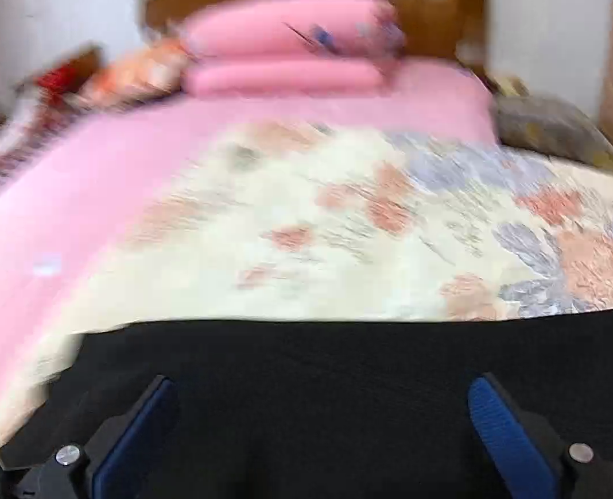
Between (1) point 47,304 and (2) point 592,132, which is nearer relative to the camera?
(1) point 47,304

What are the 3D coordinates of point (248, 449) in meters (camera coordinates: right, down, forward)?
(-0.030, 0.098, 0.155)

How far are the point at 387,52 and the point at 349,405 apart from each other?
1.119 m

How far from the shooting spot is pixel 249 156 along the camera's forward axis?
0.426 meters

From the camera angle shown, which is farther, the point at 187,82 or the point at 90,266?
the point at 187,82

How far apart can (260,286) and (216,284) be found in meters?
0.037

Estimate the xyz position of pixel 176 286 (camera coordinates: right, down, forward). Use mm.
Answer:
(-106, 28, 274)

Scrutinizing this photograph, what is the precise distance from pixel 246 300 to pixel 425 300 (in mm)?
127

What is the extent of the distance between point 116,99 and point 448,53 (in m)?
1.344

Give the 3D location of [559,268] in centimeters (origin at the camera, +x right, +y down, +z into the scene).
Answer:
(20.3, 1.1, 23.2)

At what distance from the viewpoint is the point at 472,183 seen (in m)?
0.336

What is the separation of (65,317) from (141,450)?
0.817ft

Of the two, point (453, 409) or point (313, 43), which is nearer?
point (453, 409)

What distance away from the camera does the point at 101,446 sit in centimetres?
6.7

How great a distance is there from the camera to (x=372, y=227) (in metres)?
0.299

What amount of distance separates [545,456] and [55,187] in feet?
3.421

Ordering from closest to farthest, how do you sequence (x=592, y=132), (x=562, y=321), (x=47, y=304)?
(x=562, y=321) < (x=47, y=304) < (x=592, y=132)

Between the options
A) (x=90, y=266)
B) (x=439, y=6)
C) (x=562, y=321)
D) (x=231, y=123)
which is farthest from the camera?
(x=439, y=6)

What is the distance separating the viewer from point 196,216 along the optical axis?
1.137ft

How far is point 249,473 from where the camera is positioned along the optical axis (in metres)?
0.145

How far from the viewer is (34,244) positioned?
56.6 cm

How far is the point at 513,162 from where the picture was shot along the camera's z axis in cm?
36.6

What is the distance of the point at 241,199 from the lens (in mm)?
361
